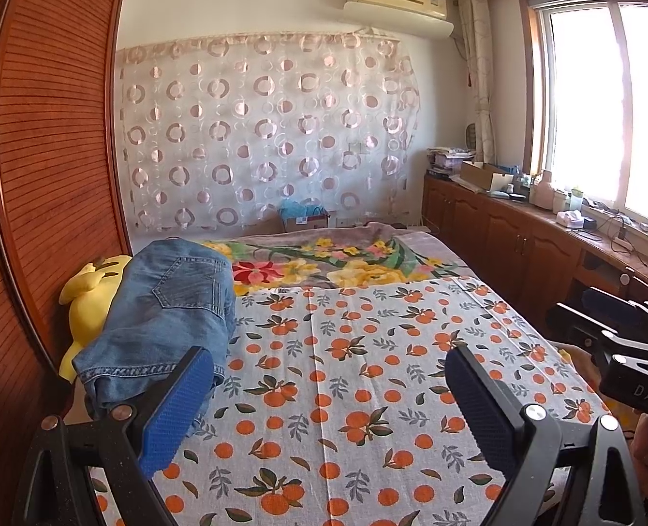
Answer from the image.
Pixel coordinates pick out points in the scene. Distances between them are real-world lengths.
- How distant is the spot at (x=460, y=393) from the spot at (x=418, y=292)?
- 17.7 inches.
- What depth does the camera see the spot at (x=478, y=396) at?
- 2.9 inches.
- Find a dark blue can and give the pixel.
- Not in the image.
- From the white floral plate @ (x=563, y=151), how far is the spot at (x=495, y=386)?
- Not in view.
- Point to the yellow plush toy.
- (x=89, y=304)
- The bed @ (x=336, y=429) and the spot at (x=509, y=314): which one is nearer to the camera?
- The bed @ (x=336, y=429).
